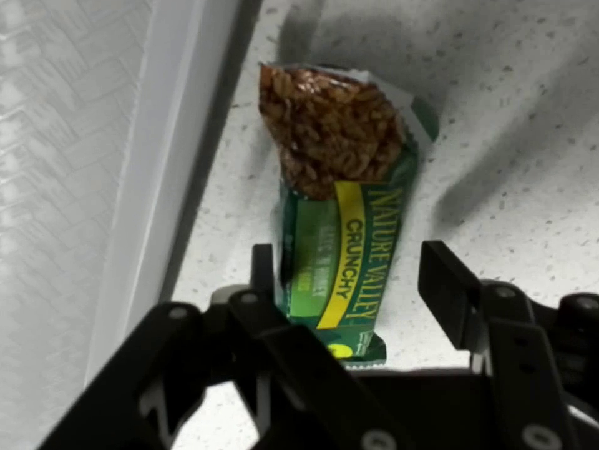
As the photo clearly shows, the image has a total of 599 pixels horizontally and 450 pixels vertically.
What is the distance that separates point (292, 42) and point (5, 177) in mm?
102

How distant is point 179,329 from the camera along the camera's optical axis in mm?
107

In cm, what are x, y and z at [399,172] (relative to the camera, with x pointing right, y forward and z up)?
(3.0, 14.0, 1.6)

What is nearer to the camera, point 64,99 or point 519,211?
point 64,99

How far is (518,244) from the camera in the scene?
0.197m

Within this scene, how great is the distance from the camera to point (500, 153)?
169 mm

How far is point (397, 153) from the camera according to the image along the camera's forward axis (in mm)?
137

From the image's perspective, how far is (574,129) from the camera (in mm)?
168

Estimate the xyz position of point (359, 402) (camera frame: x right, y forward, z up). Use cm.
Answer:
(1.0, 7.8, -3.0)

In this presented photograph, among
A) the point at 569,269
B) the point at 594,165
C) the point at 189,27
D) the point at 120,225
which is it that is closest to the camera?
the point at 189,27

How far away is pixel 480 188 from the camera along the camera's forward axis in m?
0.178

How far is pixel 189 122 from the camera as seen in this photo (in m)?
0.130

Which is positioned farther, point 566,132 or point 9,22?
point 566,132

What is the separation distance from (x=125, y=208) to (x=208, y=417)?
0.143 m

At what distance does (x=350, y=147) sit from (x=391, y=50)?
0.113 ft

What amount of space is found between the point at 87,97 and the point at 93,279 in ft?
0.243

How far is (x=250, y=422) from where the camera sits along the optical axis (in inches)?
9.87

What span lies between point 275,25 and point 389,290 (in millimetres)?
122

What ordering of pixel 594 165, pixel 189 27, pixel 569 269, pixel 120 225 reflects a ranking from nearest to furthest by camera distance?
pixel 189 27 < pixel 120 225 < pixel 594 165 < pixel 569 269

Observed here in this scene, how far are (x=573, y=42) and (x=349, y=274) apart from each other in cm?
10.1

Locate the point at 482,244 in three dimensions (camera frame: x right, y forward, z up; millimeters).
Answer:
(75, 195, -8)

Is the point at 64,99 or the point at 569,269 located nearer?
the point at 64,99

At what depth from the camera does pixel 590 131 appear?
0.554 ft
